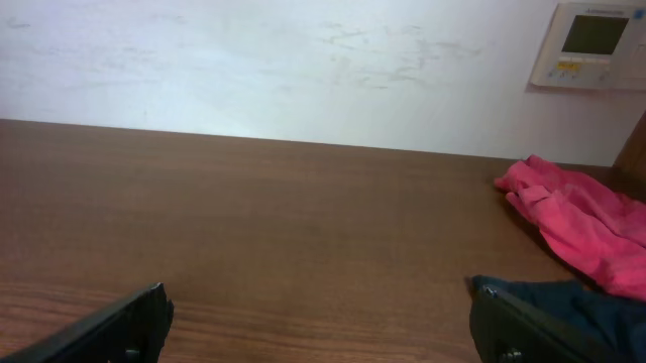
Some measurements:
sideways alignment to the navy garment @ (607, 316) (m; use signs: + is right)	0.253
TCP approach offset of the navy garment @ (607, 316) (m)	0.142
